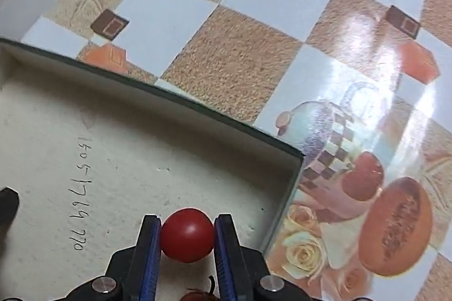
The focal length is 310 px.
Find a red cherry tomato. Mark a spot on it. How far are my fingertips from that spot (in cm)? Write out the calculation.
Where the fingertips would meet: at (188, 232), depth ≈ 12.9 cm
Red cherry tomato: at (186, 234), depth ≈ 10.8 cm
Forward = object depth − fingertip depth = 10.8 − 12.9 = -2.1 cm
Right of the fingertips ≈ -0.1 cm
Down from the fingertips ≈ -0.5 cm
Distance = √(forward² + right² + down²) = √((-2.1)² + (-0.1)² + (-0.5)²) = 2.2 cm
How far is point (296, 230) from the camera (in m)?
0.142
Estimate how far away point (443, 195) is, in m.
0.127
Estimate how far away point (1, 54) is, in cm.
18.7
